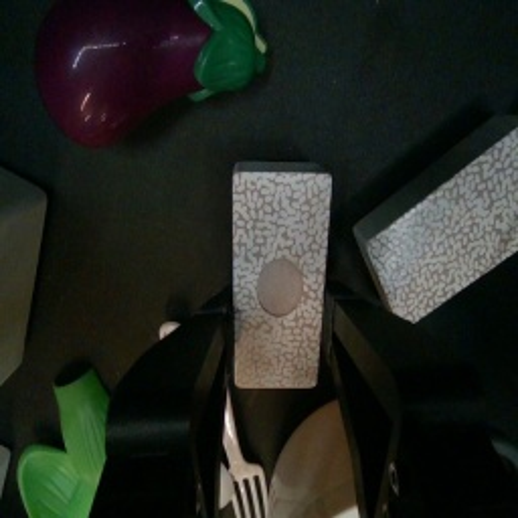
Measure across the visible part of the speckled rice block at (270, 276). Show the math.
True size ≈ 3.5 cm
Edge pixels: (233, 276), (324, 276)
Apparent size = 324 − 233 = 91 px
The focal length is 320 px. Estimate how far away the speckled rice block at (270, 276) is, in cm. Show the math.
Distance = focal length × true size ÷ apparent size = 320 × 3.5 ÷ 91 = 12.3 cm
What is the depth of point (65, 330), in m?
0.171
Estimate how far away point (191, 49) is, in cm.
11.0
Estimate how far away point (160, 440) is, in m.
0.071
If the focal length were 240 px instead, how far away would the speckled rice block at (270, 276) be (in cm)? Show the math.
Distance = focal length × true size ÷ apparent size = 240 × 3.5 ÷ 91 = 9.2 cm
